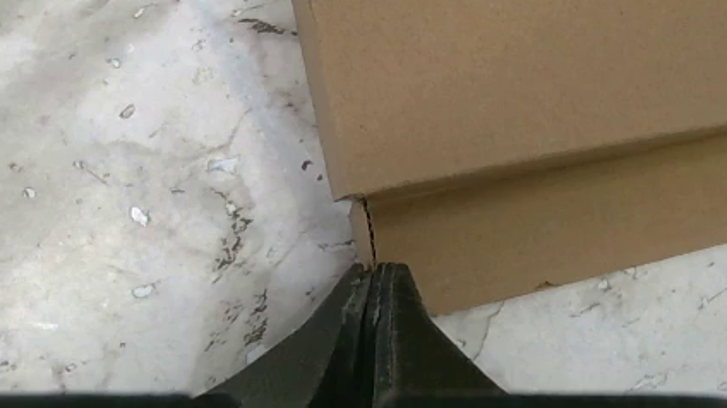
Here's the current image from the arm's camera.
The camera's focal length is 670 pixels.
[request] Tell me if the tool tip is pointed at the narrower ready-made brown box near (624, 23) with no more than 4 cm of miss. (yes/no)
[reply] No.
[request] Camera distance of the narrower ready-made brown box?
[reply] Approximately 14.3 cm.
